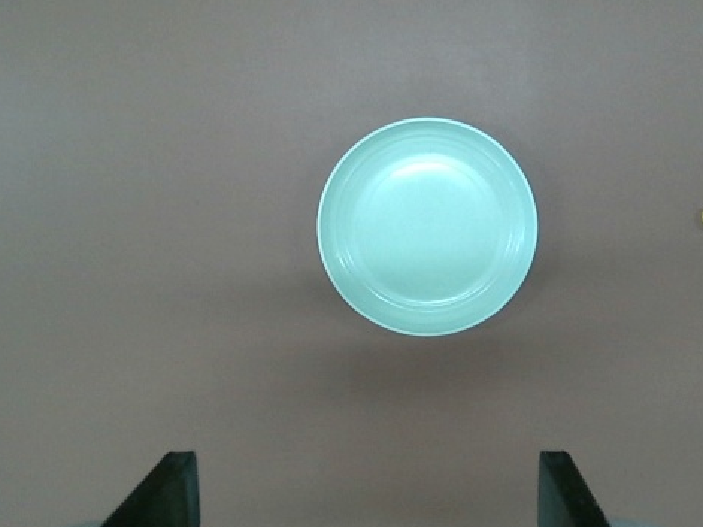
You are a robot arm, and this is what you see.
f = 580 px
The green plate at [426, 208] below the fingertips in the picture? no
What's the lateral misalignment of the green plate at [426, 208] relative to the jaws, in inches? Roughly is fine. 1 right
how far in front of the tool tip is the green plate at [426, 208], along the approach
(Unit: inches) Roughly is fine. 15
